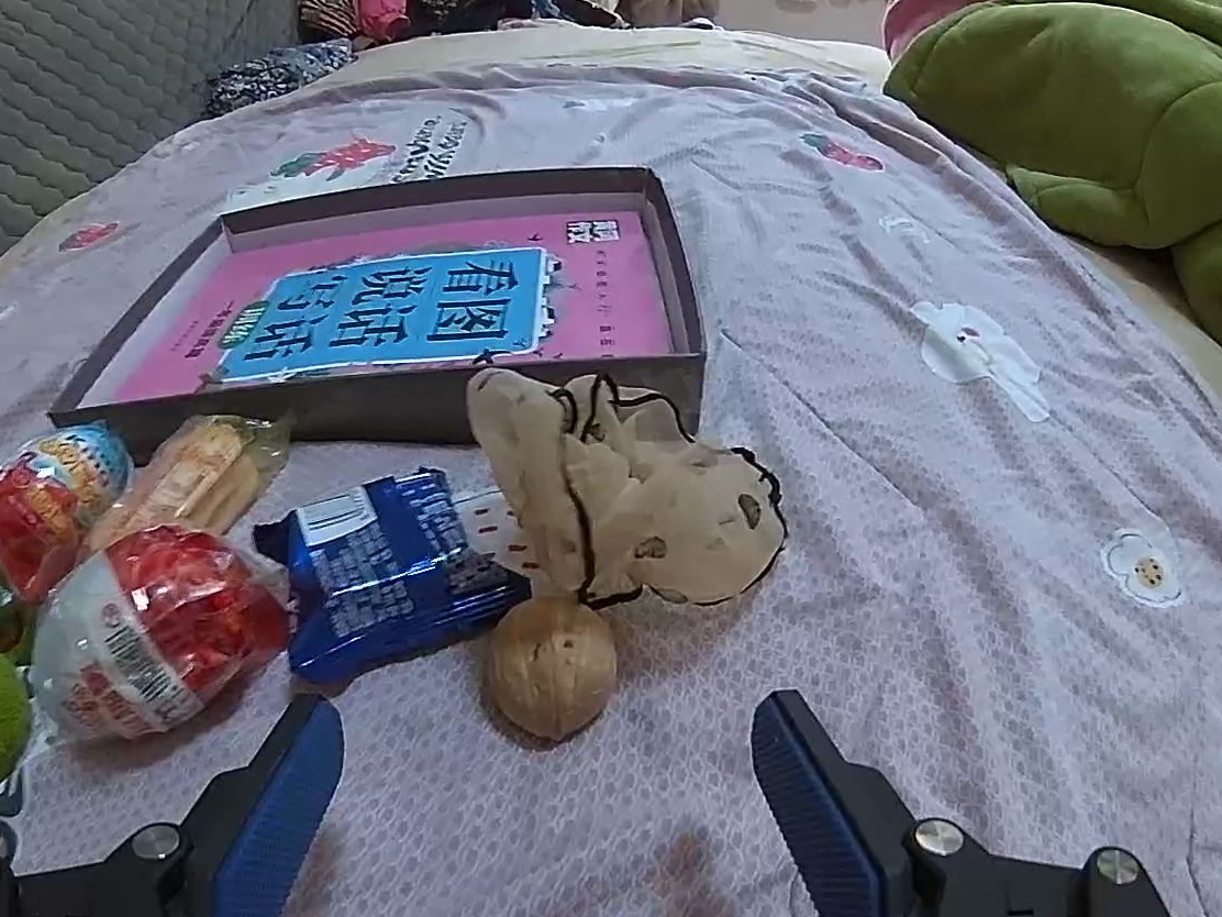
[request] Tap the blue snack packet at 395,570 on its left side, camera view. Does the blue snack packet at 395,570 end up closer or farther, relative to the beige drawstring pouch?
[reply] Closer.
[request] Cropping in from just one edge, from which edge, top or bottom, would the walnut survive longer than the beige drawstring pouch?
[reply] Top.
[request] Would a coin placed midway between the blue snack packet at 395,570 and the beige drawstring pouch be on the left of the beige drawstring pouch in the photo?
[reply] Yes.
